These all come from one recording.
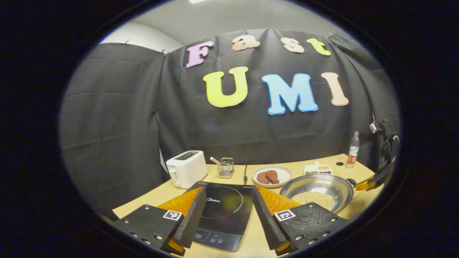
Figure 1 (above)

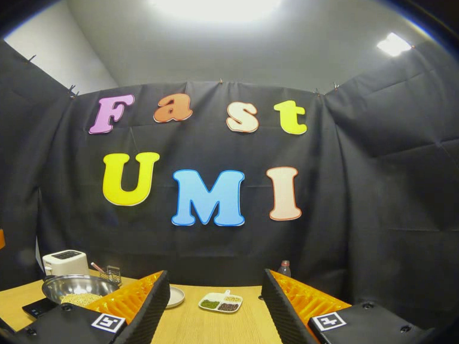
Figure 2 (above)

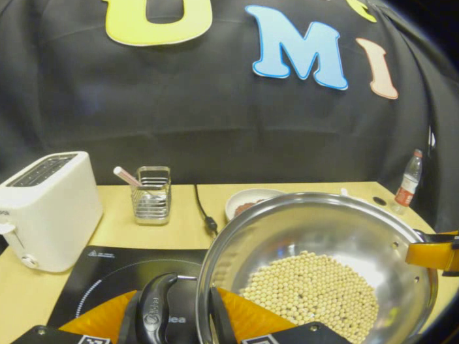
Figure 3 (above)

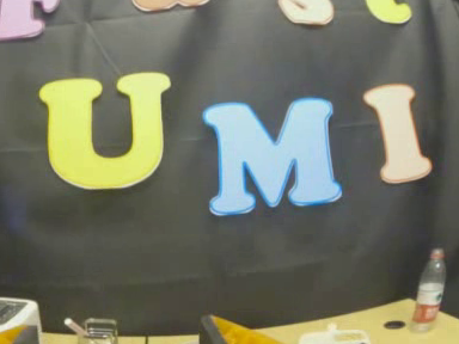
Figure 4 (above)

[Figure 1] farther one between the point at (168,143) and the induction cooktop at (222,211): the point at (168,143)
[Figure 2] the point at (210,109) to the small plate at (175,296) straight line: 116.9 centimeters
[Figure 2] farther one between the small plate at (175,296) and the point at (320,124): the point at (320,124)
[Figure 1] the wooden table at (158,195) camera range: 40.9 centimeters
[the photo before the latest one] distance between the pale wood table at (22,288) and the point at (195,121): 61.9 centimeters
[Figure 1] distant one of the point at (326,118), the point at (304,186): the point at (326,118)
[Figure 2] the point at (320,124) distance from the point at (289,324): 127.6 centimeters
